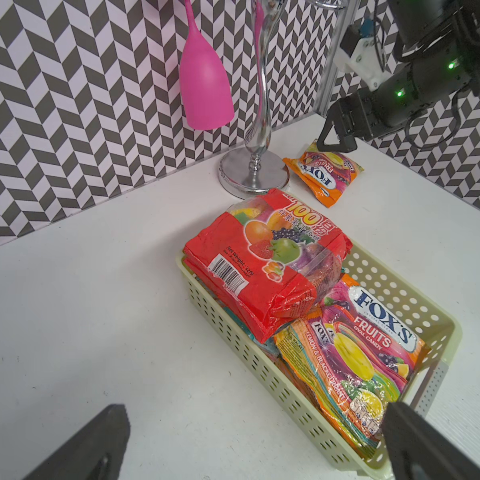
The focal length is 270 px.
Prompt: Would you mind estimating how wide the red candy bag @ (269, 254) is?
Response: Approx. 162 millimetres

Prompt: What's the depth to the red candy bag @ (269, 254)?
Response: Approx. 313 millimetres

